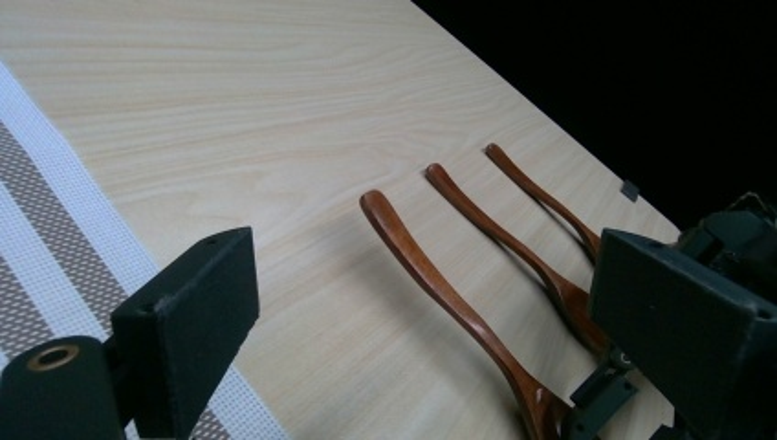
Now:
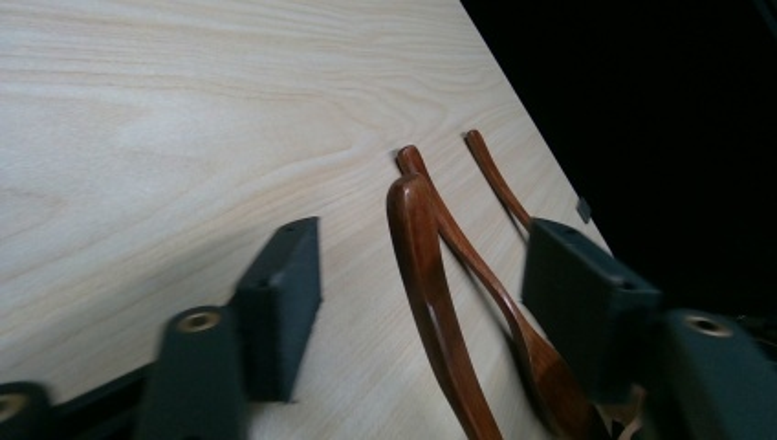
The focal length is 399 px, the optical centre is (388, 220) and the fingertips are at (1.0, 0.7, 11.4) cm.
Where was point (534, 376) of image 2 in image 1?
[570, 314]
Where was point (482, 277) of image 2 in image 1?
[515, 249]
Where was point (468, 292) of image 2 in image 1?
[500, 259]
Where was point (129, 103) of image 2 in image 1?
[258, 170]
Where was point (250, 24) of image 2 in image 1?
[311, 114]
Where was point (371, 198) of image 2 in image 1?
[409, 202]
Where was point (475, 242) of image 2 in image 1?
[504, 224]
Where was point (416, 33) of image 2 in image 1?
[432, 86]
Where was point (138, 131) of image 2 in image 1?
[265, 183]
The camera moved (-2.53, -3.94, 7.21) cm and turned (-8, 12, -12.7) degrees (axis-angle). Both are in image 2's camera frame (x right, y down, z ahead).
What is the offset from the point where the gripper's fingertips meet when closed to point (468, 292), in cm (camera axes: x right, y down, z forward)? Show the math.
Match in image 1: (500, 259)
Lens distortion: small
Corrected for the turn = (500, 259) rotated by (8, -12, 12.7) degrees = (409, 217)
Disparity in y = 217 − 292 = -75 px
Pixels from centre = 217 − 220 = -3 px
Depth = (focal length × move down − pixels from centre × move ahead) / disparity = (399 × (-3.94) − (-3) × 7.21) / (-75) = (-1572.06 − (-21.63)) / (-75) = -1550.43 / (-75) = 20.7 cm
Right of the camera = (x − centre x) × depth / focal length = (468 − 388) × 20.7 / 399 = 4.2 cm
Down from the camera = (y − centre y) × depth / focal length = (292 − 220) × 20.7 / 399 = 3.7 cm
From the fingertips = (right, down, depth) − fingertips = (4.2, 3.7, 20.7) − (1.0, 0.7, 11.4) = (3.2, 3.0, 9.3) cm
Between the fingers? no
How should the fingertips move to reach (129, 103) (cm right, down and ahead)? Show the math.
Match in image 1: (258, 170)
Lens distortion: small
Corrected for the turn = (258, 170) rotated by (8, -12, 12.7) degrees = (175, 63)
Disparity in x = 175 − 129 = 46 px
Pixels from centre = 175 − 388 = -213 px
Depth = (focal length × move right − pixels from centre × move ahead) / disparity = (399 × (-2.53) − (-213) × 7.21) / 46 = (-1009.47 − (-1535.73)) / 46 = 526.26 / 46 = 11.4 cm
Right of the camera = (x − centre x) × depth / focal length = (129 − 388) × 11.4 / 399 = -7.4 cm
Down from the camera = (y − centre y) × depth / focal length = (103 − 220) × 11.4 / 399 = -3.3 cm
From the fingertips = (right, down, depth) − fingertips = (-7.4, -3.3, 11.4) − (1.0, 0.7, 11.4) = (-8.4, -4.0, 0.0) cm
Between the fingers? no
